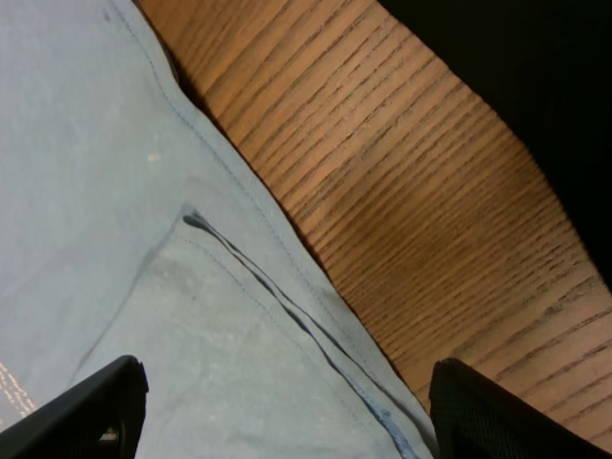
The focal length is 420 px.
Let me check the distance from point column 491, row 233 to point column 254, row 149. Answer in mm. 107
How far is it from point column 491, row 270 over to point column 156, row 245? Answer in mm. 161
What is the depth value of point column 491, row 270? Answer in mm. 172
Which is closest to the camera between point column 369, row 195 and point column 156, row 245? point column 369, row 195
